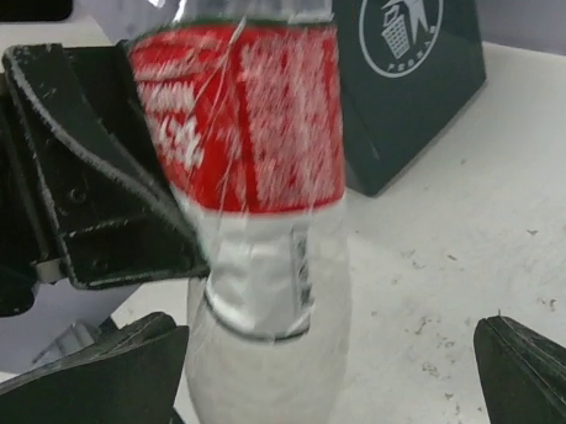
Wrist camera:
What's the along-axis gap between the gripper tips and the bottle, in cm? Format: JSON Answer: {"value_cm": 3}
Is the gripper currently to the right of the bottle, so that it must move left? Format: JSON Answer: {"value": true}
